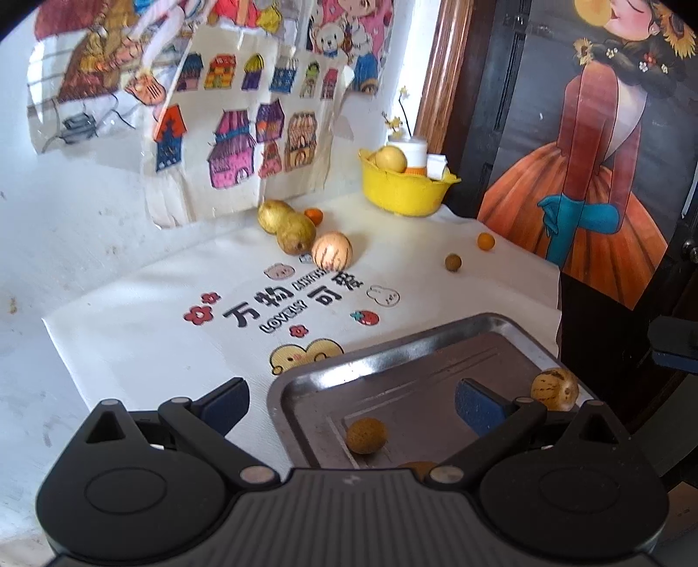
Query: How far into the scene is the point at (417, 218), counting from the camera?
[1] 128 centimetres [2] 90 centimetres [3] 63 centimetres [4] 182 centimetres
Result: 3
Query: Estimate, in the real 3D scene, the distance from the point at (234, 294) to the point at (570, 154).
[1] 44 centimetres [2] 172 centimetres [3] 87 centimetres [4] 22 centimetres
Result: 3
Query: Give me the depth of the point at (235, 63).
[1] 56 centimetres [2] 30 centimetres
Result: 2
Query: How far is the point at (614, 320) from where the picture was taken?
[1] 40 centimetres [2] 76 centimetres
Result: 2
Query: how about the point at (208, 345), is it farther than 60 centimetres from the camera
[1] No [2] Yes
Result: 1
